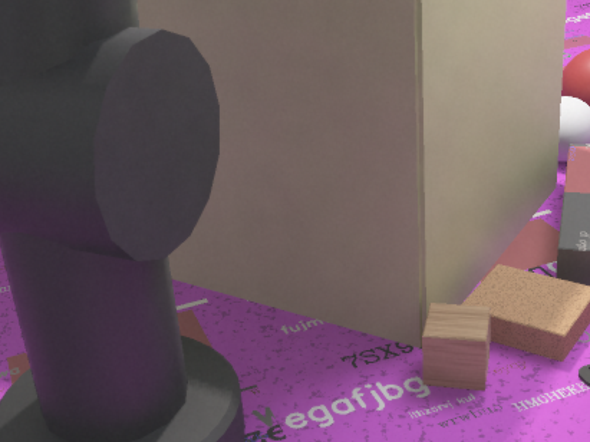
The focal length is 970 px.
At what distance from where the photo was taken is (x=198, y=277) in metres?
0.72

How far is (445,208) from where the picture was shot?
0.62 m

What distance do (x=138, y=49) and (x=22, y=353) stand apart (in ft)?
1.02

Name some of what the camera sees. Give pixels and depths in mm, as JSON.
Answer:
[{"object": "block", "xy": [455, 346], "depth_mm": 578}]

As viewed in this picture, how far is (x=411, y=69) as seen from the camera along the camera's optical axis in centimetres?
54.6

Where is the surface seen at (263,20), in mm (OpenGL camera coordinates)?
(-19, 121, -585)

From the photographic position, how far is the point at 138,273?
0.48 m

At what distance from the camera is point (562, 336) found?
1.968ft

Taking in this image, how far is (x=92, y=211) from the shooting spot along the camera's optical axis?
16.42 inches

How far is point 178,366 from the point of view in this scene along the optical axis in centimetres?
53.1

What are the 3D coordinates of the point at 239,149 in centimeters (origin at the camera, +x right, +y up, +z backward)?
(-3.7, 4.7, -64.1)

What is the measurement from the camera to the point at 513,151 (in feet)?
2.32
